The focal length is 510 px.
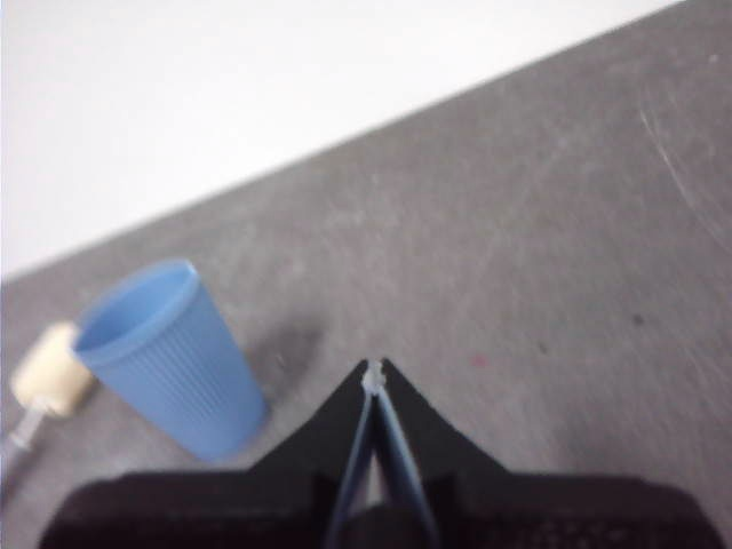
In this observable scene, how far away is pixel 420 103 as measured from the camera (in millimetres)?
724

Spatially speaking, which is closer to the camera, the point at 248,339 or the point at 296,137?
the point at 248,339

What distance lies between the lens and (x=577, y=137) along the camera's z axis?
1.515ft

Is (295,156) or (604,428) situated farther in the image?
(295,156)

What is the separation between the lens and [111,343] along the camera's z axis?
12.46 inches

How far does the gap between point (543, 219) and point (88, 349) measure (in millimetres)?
315

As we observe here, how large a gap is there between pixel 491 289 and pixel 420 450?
0.877 feet

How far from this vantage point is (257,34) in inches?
26.78

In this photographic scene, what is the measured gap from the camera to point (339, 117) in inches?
29.29

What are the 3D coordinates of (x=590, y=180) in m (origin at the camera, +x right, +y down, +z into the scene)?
(0.167, -0.072, 0.400)

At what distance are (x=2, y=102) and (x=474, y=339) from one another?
763mm

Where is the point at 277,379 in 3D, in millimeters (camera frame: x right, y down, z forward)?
(-68, 74, 360)

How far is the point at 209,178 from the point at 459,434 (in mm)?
773

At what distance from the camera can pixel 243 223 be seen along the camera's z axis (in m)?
0.626

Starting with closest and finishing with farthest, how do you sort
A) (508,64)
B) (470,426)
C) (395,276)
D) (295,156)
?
(470,426), (395,276), (508,64), (295,156)

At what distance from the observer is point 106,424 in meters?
0.397

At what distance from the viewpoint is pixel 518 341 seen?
0.297m
